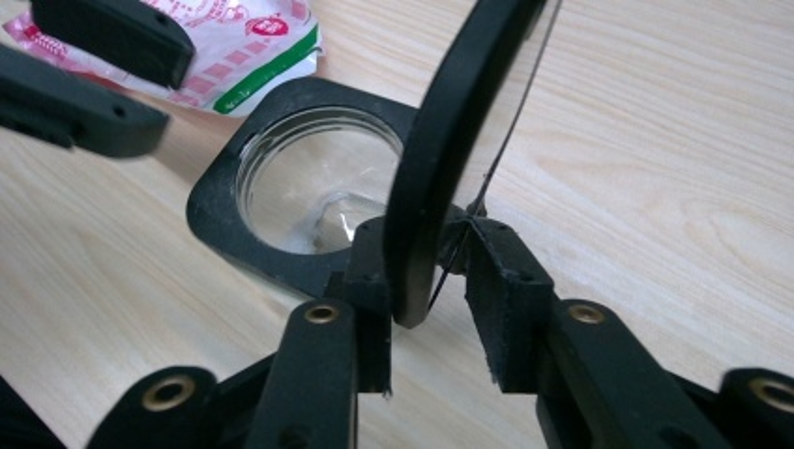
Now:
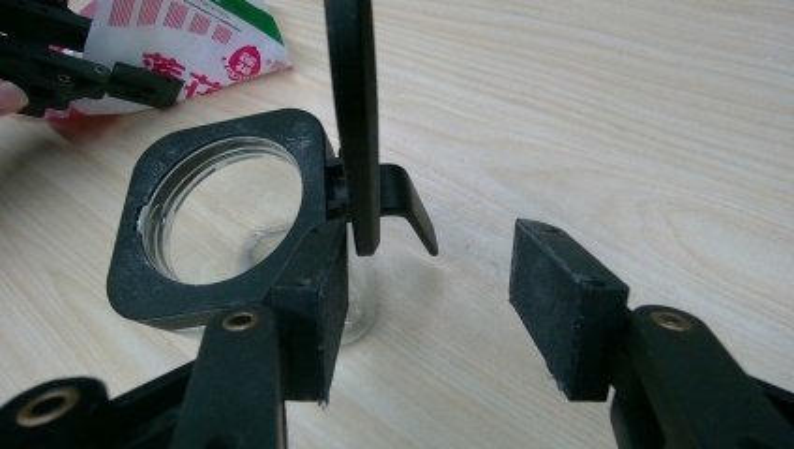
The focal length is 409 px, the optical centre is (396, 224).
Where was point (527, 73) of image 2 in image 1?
[573, 68]
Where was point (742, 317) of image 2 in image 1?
[780, 312]
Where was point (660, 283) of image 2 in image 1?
[702, 277]
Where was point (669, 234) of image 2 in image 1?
[711, 232]
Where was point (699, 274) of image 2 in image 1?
[739, 270]
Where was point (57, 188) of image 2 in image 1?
hidden
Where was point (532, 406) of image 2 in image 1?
hidden
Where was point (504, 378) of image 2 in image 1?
hidden
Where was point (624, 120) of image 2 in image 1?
[667, 121]
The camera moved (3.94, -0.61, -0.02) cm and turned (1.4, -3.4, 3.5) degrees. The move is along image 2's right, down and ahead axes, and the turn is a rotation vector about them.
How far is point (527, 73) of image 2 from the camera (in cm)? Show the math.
Match in image 1: (573, 68)
Lens distortion: small
With the camera's turn undone = (573, 68) rotated by (-1.4, 3.4, -3.5) degrees = (591, 64)
Disparity in x = 591 - 527 = 64 px
Pixels from centre = 591 - 396 = 195 px
Depth = (focal length * move right - pixels from centre * move ahead) / disparity = (409 * 3.94 - 195 * (-0.02)) / 64 = (1611.46 - (-3.9)) / 64 = 1615.36 / 64 = 25.2 cm
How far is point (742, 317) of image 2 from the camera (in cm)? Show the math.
Match in image 1: (780, 312)
Lens distortion: small
With the camera's turn undone = (780, 312) rotated by (-1.4, 3.4, -3.5) degrees = (836, 302)
Disparity in x = 836 - 742 = 94 px
Pixels from centre = 836 - 396 = 440 px
Depth = (focal length * move right - pixels from centre * move ahead) / disparity = (409 * 3.94 - 440 * (-0.02)) / 94 = (1611.46 - (-8.8)) / 94 = 1620.26 / 94 = 17.2 cm
